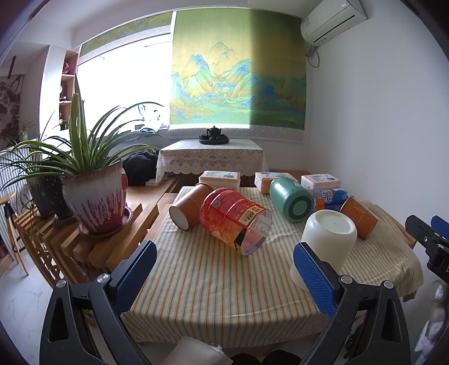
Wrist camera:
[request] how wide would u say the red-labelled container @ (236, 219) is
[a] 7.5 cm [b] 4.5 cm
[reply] [a] 7.5 cm
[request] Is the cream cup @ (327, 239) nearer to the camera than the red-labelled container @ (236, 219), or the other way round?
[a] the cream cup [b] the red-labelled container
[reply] [a] the cream cup
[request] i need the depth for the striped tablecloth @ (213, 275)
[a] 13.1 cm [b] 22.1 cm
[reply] [b] 22.1 cm
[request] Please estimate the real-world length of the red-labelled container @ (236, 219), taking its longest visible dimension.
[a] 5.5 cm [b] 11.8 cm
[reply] [b] 11.8 cm
